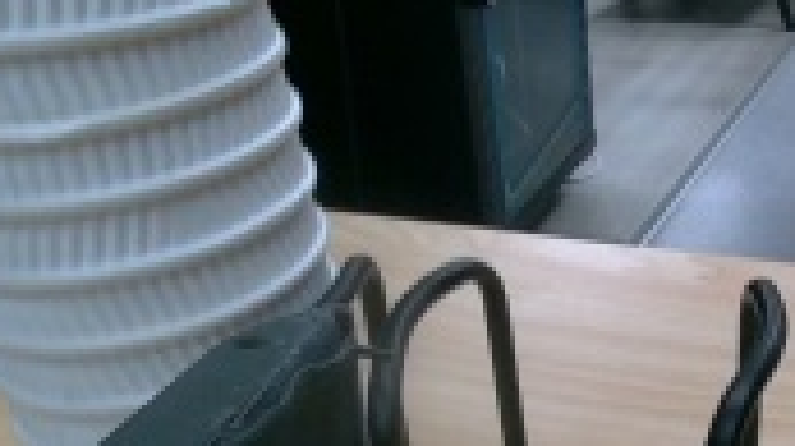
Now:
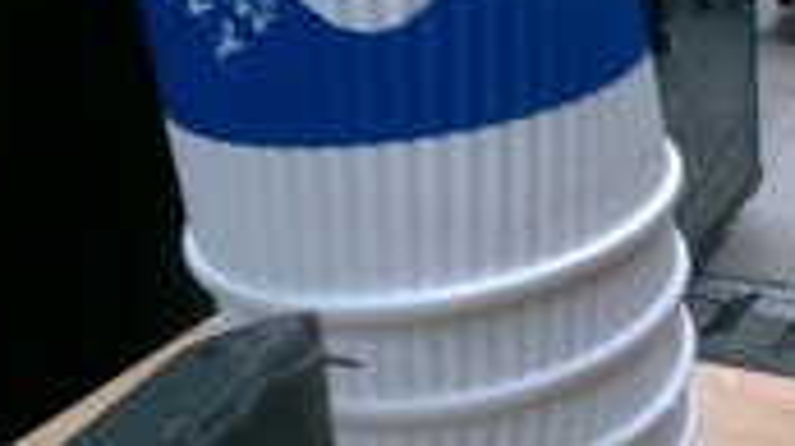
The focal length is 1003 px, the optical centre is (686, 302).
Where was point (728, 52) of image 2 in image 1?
[555, 14]
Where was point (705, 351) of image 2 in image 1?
hidden
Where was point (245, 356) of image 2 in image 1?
on the gripper
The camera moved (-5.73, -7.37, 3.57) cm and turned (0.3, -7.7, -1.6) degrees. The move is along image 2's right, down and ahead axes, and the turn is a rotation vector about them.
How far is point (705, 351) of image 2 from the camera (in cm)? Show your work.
Same point in image 1: hidden, so can't triangulate
Estimated depth ≈ 173.0 cm
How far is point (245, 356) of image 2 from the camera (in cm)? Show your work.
Same point in image 1: it moves with the camera, so can't triangulate
Estimated depth ≈ 8.4 cm
